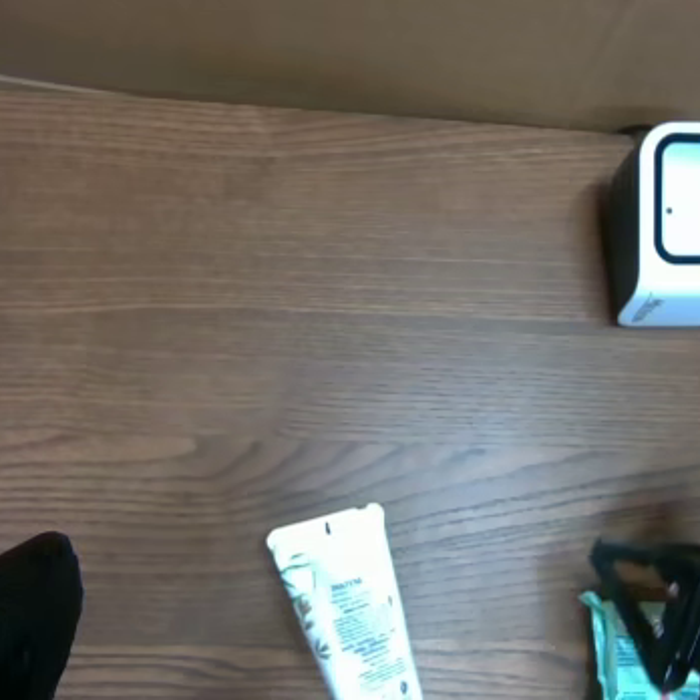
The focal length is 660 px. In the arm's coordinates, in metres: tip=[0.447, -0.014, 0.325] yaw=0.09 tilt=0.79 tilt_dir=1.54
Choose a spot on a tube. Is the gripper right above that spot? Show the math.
Tube: at (330, 550)
Where the gripper would land: (344, 563)
Error right in the picture ≈ -0.008 m
Error up in the picture ≈ 0.008 m
Picture right, in the arm's axes = (cos(yaw), sin(yaw)) = (cos(0.09), sin(0.09)) = (0.996, 0.090)
Picture up, in the arm's axes = (-sin(yaw), cos(yaw)) = (-0.090, 0.996)
Move = error right · picture right + error up · picture up = -0.008 · (0.996, 0.090) + 0.008 · (-0.090, 0.996) = (-0.009, 0.007) m
Goal = tip + move = (0.447, -0.014) + (-0.009, 0.007) = (0.438, -0.007) m
Length of the move = √((-0.009)² + 0.007²) = 0.011 m
Lined up (within 0.02 m)? 0.011 < 0.02, so yes
